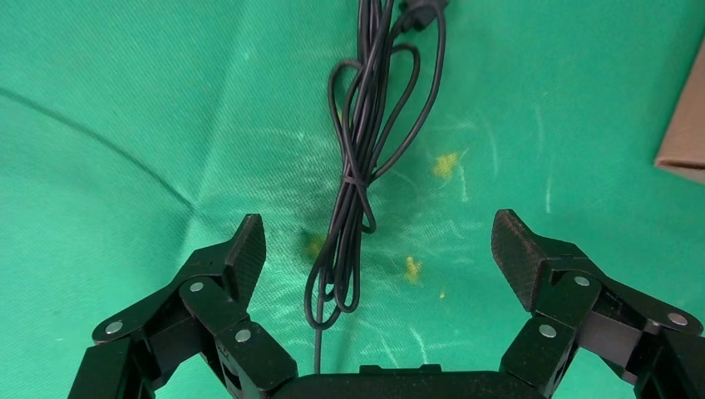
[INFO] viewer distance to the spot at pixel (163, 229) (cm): 15.0
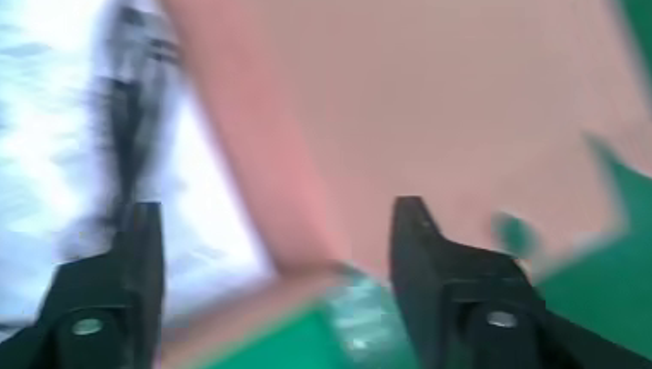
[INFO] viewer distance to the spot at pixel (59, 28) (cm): 34.2
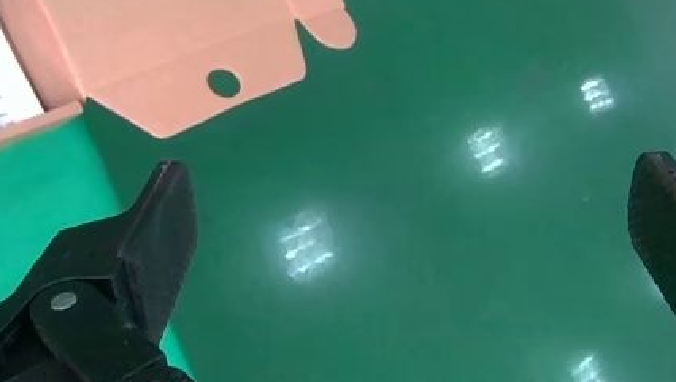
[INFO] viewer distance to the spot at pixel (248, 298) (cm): 54.0
